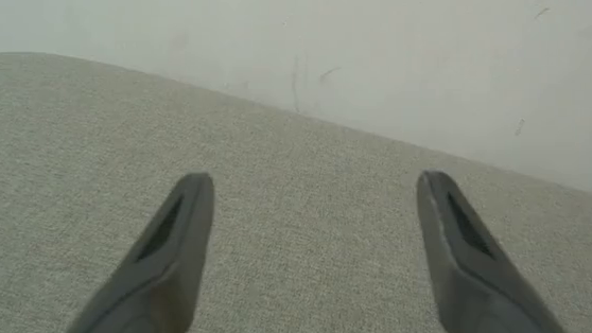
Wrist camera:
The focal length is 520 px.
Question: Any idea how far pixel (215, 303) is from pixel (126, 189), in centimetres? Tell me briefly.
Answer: Roughly 10.6 centimetres in a straight line.

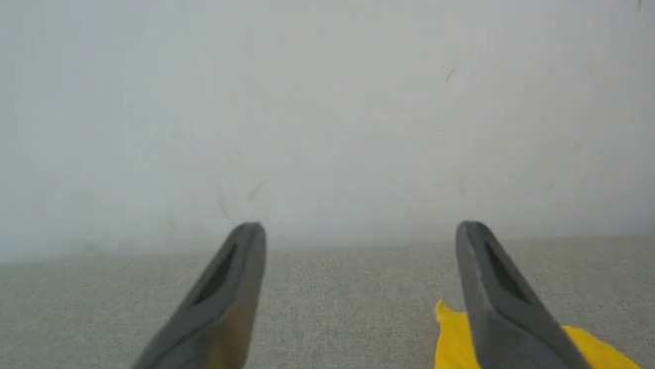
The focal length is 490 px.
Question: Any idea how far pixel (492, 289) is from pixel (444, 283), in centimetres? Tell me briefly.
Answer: Roughly 30.0 centimetres in a straight line.

